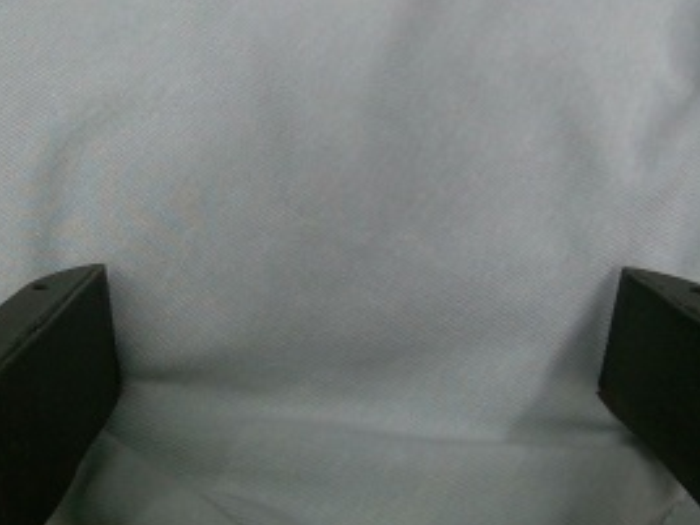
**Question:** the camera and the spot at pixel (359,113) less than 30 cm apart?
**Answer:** Yes

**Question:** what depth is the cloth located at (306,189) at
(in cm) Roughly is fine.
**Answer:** Around 11 cm

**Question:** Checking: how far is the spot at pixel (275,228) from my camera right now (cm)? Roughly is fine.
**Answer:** Around 11 cm

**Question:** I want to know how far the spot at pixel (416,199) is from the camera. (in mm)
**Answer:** Around 114 mm

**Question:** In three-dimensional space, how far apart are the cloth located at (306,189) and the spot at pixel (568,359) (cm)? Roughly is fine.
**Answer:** Around 6 cm

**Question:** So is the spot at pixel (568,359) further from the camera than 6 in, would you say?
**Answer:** No

